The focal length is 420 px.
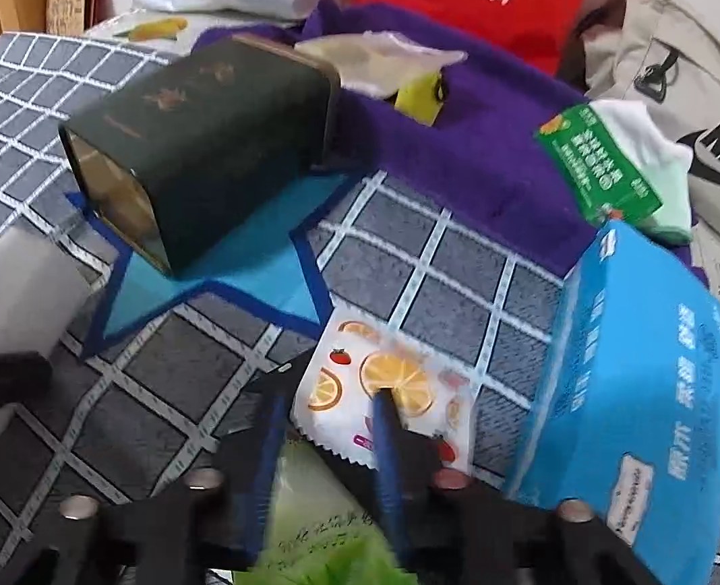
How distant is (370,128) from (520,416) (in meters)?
0.17

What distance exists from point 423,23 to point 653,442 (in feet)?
1.28

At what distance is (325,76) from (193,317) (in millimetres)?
131

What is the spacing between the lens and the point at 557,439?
11.7 centimetres

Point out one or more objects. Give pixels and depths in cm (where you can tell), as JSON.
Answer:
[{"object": "blue tissue pack", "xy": [649, 375], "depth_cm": 11.9}, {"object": "fruit-print sachet", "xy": [379, 382]}]

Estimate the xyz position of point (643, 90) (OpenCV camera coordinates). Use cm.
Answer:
(26.7, -18.5, 28.5)

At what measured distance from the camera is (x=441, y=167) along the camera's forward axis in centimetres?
21.3

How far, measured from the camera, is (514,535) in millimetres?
62

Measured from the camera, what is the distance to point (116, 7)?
552mm

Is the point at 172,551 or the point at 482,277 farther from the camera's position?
the point at 482,277

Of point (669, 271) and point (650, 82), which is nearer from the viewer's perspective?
point (669, 271)

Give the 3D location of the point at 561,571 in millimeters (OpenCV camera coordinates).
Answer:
(37, 49, 56)

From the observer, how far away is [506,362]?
180mm

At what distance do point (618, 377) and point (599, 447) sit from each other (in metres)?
0.03

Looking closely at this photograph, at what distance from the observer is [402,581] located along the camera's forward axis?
102 millimetres

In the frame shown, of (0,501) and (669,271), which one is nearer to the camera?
(0,501)

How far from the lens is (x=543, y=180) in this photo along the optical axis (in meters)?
0.26

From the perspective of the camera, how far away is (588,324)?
145 millimetres
